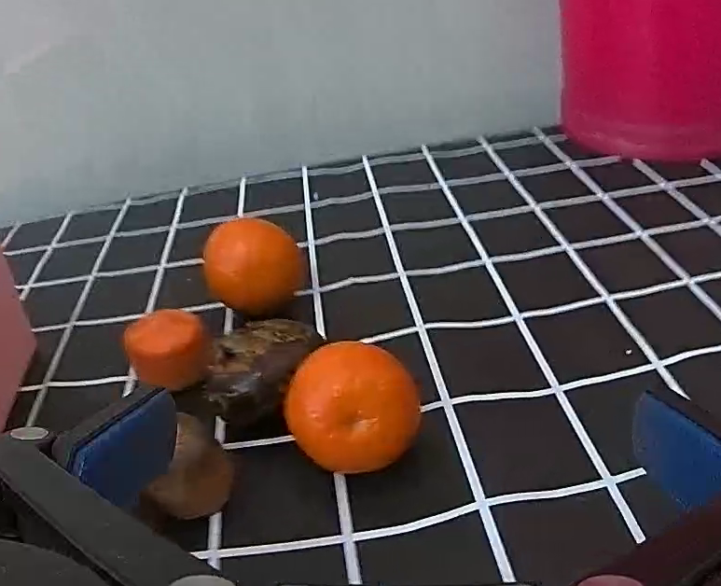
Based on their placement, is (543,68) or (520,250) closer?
(520,250)

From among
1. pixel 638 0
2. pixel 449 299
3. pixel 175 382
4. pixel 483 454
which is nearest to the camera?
pixel 483 454

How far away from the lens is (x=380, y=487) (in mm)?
202

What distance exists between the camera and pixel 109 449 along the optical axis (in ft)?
0.35

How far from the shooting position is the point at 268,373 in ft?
0.71

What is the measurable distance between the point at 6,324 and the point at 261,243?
0.11 metres

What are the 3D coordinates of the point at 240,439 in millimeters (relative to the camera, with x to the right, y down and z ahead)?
(-40, 49, 228)

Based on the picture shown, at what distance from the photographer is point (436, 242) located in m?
0.33

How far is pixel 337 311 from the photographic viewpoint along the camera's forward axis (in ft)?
0.95

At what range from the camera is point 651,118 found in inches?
14.63

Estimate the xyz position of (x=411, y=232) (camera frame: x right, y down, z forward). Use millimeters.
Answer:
(25, -29, 341)

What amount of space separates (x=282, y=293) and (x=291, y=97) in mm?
212

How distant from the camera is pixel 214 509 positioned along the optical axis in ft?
0.65

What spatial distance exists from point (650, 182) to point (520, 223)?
8.6cm

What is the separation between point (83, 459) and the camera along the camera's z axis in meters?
0.10

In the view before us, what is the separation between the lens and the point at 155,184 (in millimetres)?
467

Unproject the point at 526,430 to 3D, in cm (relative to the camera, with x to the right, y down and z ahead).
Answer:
(5.2, 4.4, 21.4)

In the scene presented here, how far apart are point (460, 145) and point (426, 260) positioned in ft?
0.50

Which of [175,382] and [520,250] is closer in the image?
[175,382]

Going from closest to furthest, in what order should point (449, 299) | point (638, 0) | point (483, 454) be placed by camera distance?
point (483, 454) → point (449, 299) → point (638, 0)

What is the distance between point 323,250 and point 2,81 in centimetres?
27.1

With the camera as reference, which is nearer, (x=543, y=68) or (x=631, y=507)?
(x=631, y=507)

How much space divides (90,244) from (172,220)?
5.0cm
